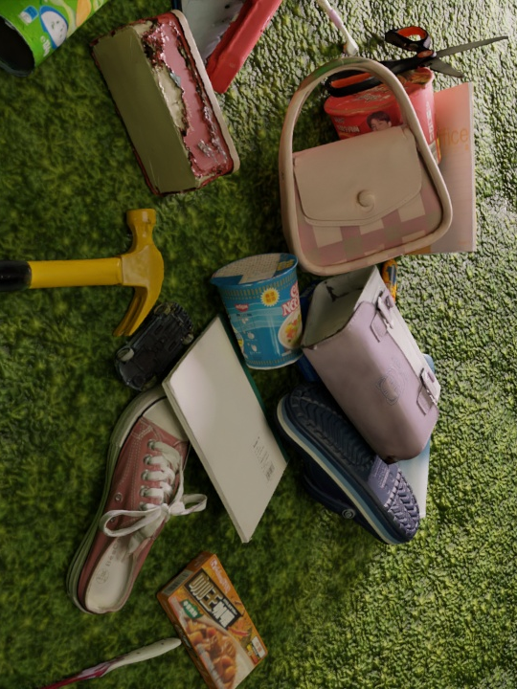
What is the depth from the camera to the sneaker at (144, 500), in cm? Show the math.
Edge pixels: (162, 390), (91, 614)
Real size across the view ~ 23.5 cm
Apparent size = sqrt((162 - 91)**2 + (614 - 390)**2) = 235 px
Focal length ~ 880 px
Distance = focal length * real size / apparent size = 880 * 23.5 / 235 = 88.0 cm
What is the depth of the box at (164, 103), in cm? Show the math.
Edge pixels: (131, 22), (196, 189)
Real size across the view ~ 17.9 cm
Apparent size = sqrt((196 - 131)**2 + (189 - 22)**2) = 179 px
Distance = focal length * real size / apparent size = 880 * 17.9 / 179 = 88.0 cm
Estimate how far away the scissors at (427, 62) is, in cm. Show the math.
Edge pixels: (328, 91), (507, 36)
Real size across the view ~ 22.9 cm
Apparent size = sqrt((507 - 328)**2 + (91 - 36)**2) = 187 px
Distance = focal length * real size / apparent size = 880 * 22.9 / 187 = 107.8 cm
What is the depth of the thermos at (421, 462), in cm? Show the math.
Edge pixels: (431, 355), (419, 515)
Real size across the view ~ 21.3 cm
Apparent size = sqrt((431 - 419)**2 + (515 - 355)**2) = 160 px
Distance = focal length * real size / apparent size = 880 * 21.3 / 160 = 117.2 cm
